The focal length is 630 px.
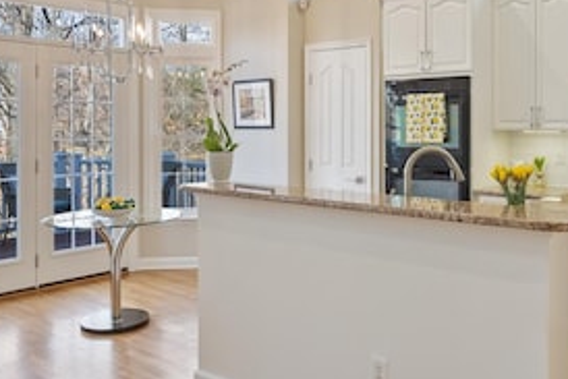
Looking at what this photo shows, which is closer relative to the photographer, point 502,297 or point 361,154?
point 502,297

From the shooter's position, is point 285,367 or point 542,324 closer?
point 542,324

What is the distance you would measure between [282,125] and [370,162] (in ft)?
2.97

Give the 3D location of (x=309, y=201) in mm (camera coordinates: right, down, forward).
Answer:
(121, 42, 2646)

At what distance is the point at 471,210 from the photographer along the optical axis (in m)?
2.21

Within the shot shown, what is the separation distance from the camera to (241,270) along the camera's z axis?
10.3 ft

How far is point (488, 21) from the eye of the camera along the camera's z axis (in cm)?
451

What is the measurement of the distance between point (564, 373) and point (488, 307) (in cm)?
34

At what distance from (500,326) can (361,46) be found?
11.0ft

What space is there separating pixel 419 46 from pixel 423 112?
1.72ft

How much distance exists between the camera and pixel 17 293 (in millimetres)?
5600

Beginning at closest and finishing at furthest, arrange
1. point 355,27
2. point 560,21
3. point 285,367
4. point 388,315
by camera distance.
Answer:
point 388,315
point 285,367
point 560,21
point 355,27

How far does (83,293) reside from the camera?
18.2 ft

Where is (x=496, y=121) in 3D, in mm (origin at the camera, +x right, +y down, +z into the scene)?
(1641, -523, 4615)

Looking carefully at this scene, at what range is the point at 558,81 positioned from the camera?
166 inches

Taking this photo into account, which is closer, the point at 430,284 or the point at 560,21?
the point at 430,284

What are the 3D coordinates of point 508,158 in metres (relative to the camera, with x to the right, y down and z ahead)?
(1.82, -0.25, 4.86)

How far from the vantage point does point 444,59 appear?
4.57 metres

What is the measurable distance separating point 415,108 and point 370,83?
1.64 feet

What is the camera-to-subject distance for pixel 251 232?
3.05 metres

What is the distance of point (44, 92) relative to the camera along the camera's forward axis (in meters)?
5.51

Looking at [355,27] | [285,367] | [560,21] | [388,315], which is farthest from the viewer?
[355,27]

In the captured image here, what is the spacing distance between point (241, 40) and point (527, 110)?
274 cm
